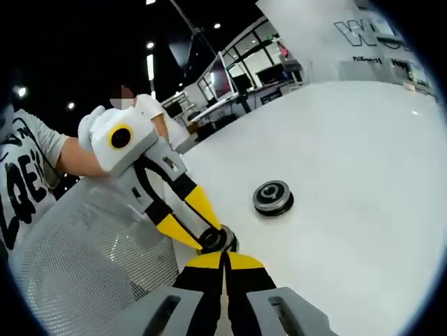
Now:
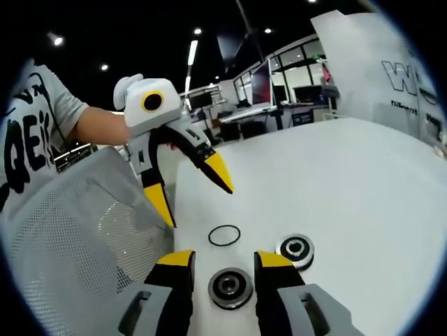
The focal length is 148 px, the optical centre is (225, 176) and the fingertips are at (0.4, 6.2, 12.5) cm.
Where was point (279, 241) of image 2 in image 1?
[254, 191]
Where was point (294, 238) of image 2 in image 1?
[268, 184]
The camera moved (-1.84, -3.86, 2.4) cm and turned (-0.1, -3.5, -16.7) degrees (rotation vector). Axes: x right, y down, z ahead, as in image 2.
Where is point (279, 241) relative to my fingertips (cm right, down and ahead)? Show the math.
Same point in image 1: (254, 191)
Lens distortion: too large to triangulate
Depth ≈ 13.7 cm
Right of the camera ≈ 5.7 cm
Down from the camera ≈ 6.8 cm
Offset = (right, down, depth) - fingertips = (5.7, 6.8, 13.7) - (0.4, 6.2, 12.5) = (5.3, 0.6, 1.2) cm
Between the fingers? no
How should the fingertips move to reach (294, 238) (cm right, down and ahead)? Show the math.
Same point in image 1: (268, 184)
Lens distortion: too large to triangulate
Depth ≈ 13.1 cm
Right of the camera ≈ 7.1 cm
Down from the camera ≈ 6.3 cm
Offset = (right, down, depth) - fingertips = (7.1, 6.3, 13.1) - (0.4, 6.2, 12.5) = (6.7, 0.1, 0.6) cm
Between the fingers? no
